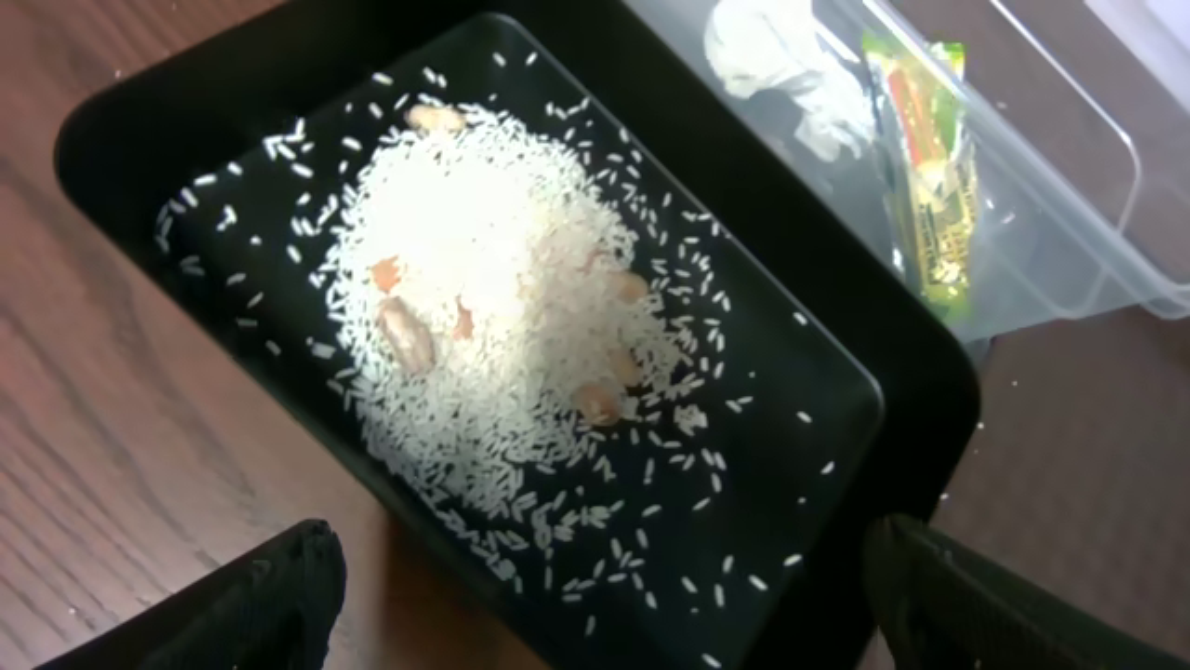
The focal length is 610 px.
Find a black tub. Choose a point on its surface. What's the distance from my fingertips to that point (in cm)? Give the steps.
Where the fingertips would meet: at (593, 550), depth ≈ 9.5 cm
Black tub: at (861, 363), depth ≈ 26.5 cm
Ahead = object depth - fingertip depth = 26.5 - 9.5 = 17.0 cm
Right of the fingertips ≈ 11.6 cm
Down from the fingertips ≈ -2.2 cm
Straight-line distance = √(ahead² + right² + down²) = √(17.0² + 11.6² + (-2.2)²) = 20.7 cm
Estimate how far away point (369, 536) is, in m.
0.187
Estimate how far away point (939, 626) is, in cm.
7.7
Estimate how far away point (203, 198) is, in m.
0.198
